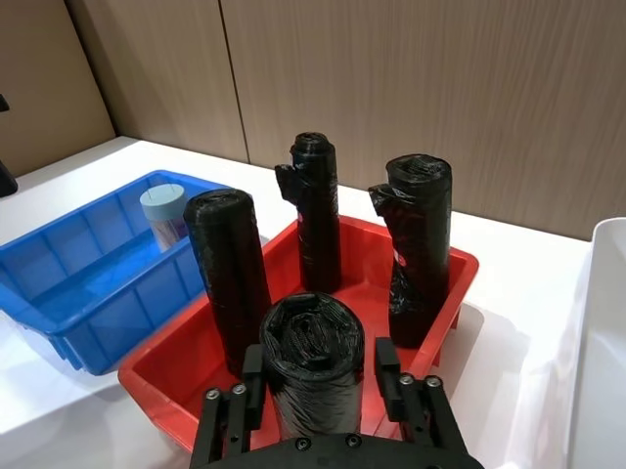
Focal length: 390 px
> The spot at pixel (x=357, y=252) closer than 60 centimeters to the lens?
yes
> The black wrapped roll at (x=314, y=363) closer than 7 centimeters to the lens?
no
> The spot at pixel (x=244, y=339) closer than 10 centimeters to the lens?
no
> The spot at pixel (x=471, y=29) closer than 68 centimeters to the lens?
yes
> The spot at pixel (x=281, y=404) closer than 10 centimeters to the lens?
no
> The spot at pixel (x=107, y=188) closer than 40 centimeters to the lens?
no
